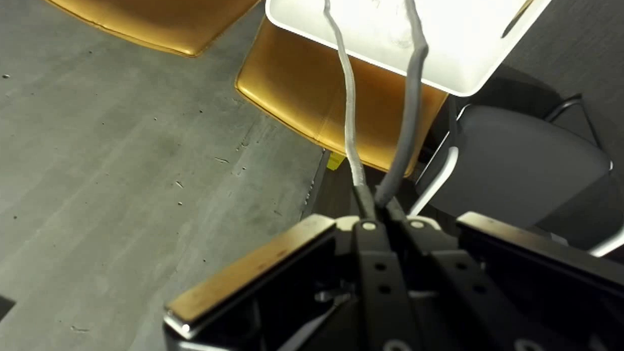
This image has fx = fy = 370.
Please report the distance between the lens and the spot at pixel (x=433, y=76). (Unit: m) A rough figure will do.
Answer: 0.64 metres.
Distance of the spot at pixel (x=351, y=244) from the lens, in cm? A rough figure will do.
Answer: 13 centimetres.
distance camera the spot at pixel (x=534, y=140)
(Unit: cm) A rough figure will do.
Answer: 114 centimetres.
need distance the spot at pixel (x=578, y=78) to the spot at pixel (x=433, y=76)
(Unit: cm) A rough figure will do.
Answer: 117 centimetres.
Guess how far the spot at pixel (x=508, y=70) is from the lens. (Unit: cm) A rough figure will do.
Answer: 149 centimetres.
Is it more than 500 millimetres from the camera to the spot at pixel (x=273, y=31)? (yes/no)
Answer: Yes.
